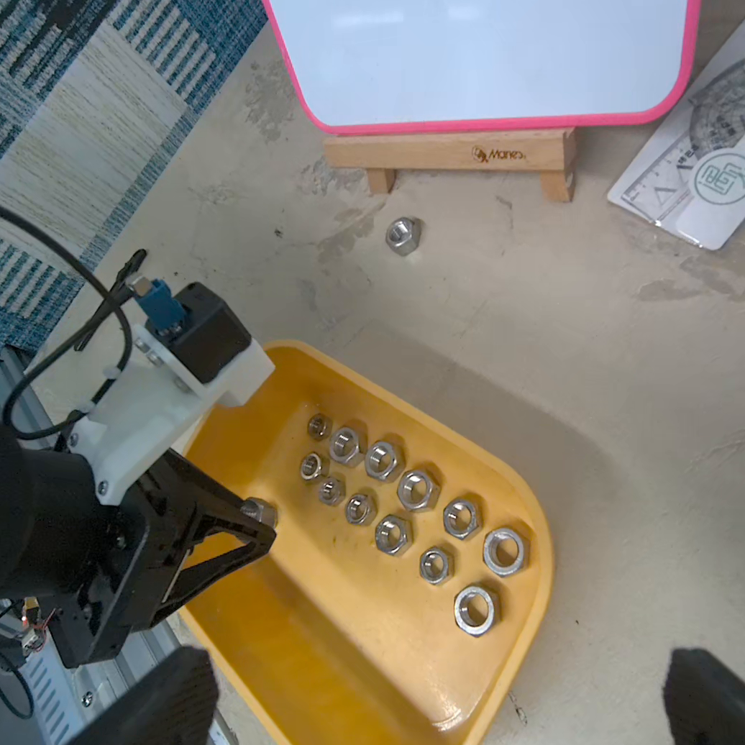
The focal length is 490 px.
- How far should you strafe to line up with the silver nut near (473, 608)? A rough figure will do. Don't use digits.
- right by two centimetres
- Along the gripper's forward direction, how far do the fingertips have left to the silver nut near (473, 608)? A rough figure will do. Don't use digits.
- fourteen centimetres
